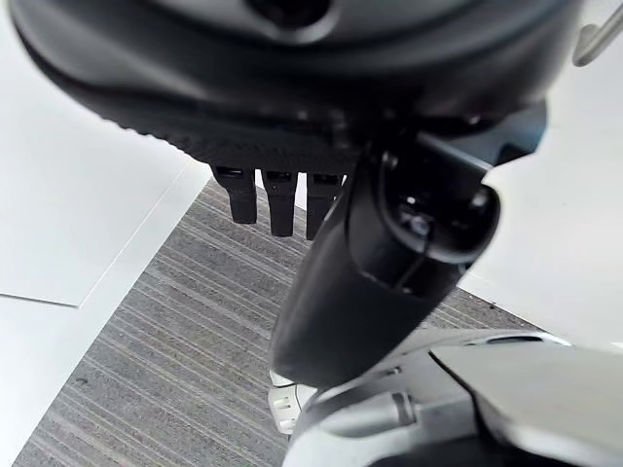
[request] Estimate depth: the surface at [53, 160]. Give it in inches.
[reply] 15.6 inches
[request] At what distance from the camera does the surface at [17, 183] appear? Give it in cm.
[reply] 36.7 centimeters
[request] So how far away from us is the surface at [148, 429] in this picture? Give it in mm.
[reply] 607 millimeters
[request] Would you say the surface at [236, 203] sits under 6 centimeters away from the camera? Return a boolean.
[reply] false
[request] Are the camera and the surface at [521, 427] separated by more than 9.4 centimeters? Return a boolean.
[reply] false
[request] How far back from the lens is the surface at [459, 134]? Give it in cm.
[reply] 5.5 centimeters
